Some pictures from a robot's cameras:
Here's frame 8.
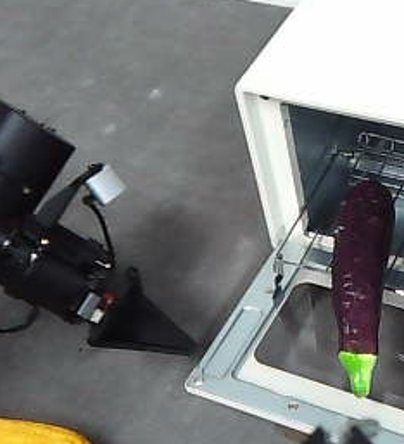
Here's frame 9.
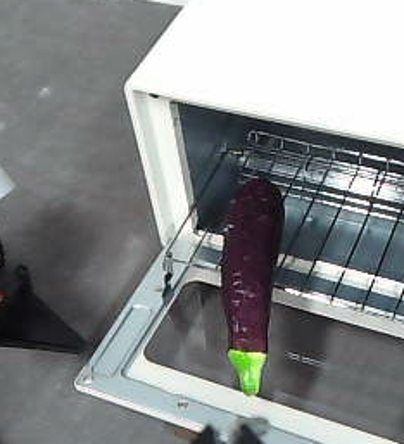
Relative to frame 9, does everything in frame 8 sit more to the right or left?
right

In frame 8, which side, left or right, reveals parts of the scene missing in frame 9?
left

